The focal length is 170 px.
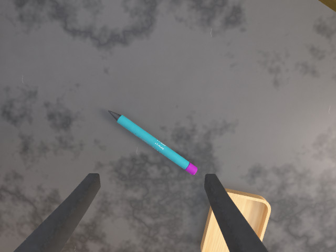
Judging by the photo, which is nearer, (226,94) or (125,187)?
(226,94)

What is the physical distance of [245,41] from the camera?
0.218 metres

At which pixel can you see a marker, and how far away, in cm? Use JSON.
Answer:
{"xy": [154, 142], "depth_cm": 22.6}

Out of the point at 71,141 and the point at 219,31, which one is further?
the point at 71,141

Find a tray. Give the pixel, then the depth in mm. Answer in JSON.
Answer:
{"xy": [250, 211], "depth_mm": 241}

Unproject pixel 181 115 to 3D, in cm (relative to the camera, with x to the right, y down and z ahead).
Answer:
(1.9, -1.5, 23.2)

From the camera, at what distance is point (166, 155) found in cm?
22.7

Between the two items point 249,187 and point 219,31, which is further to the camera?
point 249,187

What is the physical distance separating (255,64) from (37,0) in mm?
296

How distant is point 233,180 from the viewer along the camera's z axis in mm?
240

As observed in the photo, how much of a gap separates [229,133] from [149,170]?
0.122 meters

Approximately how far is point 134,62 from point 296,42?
0.209m

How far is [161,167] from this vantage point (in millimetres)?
242

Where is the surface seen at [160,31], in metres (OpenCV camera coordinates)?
(-0.009, -0.122, 0.221)

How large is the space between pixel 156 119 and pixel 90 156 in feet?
0.357

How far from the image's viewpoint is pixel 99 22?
222 mm

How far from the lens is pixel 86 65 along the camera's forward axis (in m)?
0.229

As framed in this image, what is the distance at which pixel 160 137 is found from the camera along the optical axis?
0.237 m

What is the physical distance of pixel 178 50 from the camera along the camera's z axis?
22.2 cm
